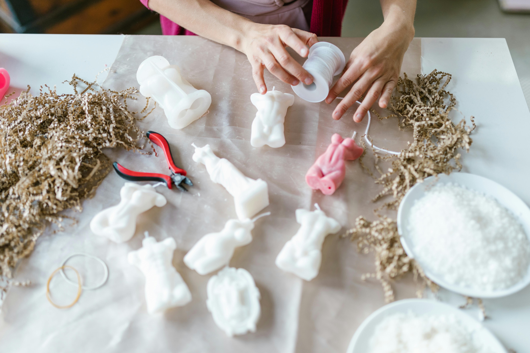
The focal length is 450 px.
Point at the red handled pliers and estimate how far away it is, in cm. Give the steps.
Pixel: (157, 176)
Edges: (114, 162), (185, 172)
Span in pixels = √((185 − 114)² + (172 − 162)²) = 72 px
True span ≈ 10.0 cm
Distance = focal length × true span / span in pixels = 450 × 10.0 / 72 = 62.5 cm
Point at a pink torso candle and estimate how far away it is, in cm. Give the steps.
Pixel: (332, 164)
Edges: (314, 189), (351, 139)
Span in pixels = √((351 − 314)² + (189 − 139)²) = 62 px
True span ≈ 8.4 cm
Distance = focal length × true span / span in pixels = 450 × 8.4 / 62 = 61.0 cm
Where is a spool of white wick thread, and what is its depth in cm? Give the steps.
Pixel: (320, 71)
Edges: (307, 100), (333, 44)
Span in pixels = √((333 − 307)² + (100 − 44)²) = 62 px
True span ≈ 9.2 cm
Distance = focal length × true span / span in pixels = 450 × 9.2 / 62 = 66.8 cm
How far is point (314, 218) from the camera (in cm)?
57.2
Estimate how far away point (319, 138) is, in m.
0.67
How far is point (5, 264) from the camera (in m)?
0.57
